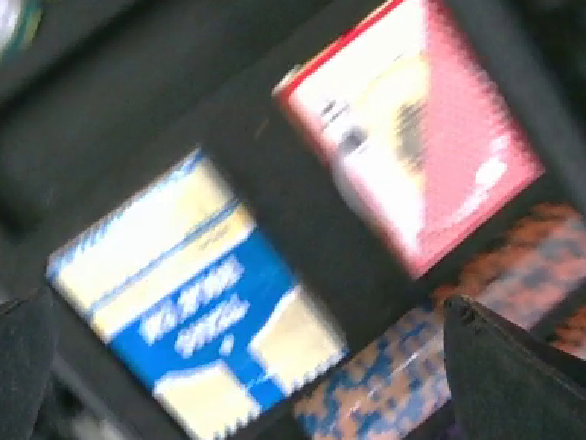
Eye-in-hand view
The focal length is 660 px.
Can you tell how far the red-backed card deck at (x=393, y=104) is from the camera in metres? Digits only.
0.240
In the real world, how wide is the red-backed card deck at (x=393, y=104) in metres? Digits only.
0.067
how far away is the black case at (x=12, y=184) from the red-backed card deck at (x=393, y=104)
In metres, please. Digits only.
0.146
